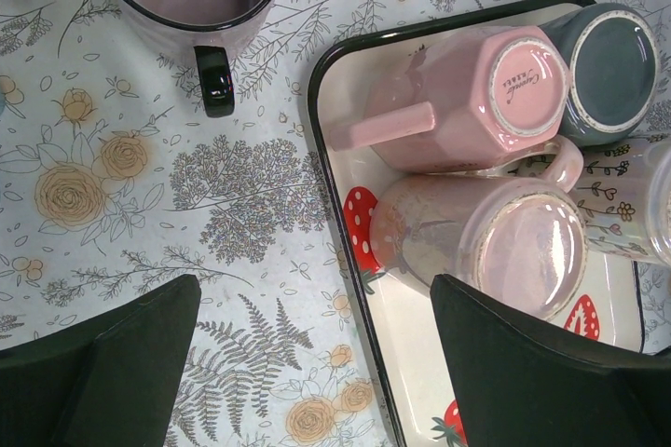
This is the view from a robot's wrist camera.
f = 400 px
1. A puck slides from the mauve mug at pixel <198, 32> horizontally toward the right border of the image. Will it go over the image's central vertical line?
yes
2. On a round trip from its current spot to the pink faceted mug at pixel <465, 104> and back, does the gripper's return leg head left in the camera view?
yes
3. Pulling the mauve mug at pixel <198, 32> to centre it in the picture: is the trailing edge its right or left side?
left
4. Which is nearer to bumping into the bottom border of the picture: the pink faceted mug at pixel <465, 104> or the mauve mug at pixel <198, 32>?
the pink faceted mug
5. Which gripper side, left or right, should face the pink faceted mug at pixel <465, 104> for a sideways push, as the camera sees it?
right
